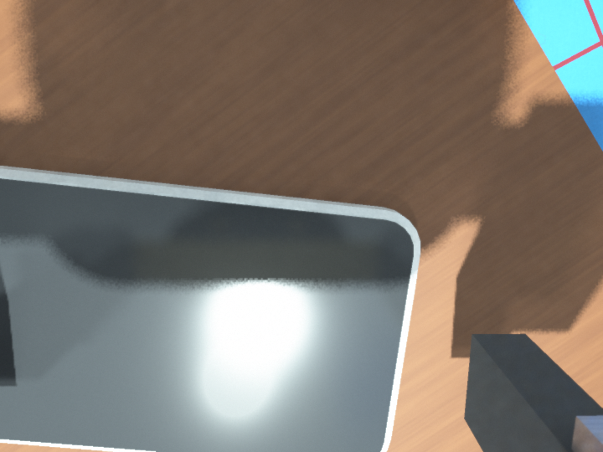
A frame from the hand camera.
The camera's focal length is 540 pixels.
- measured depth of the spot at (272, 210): 5 inches.
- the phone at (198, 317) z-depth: 5 inches.
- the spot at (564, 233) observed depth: 5 inches.
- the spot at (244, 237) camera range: 5 inches.
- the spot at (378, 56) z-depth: 5 inches.
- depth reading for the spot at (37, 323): 5 inches.
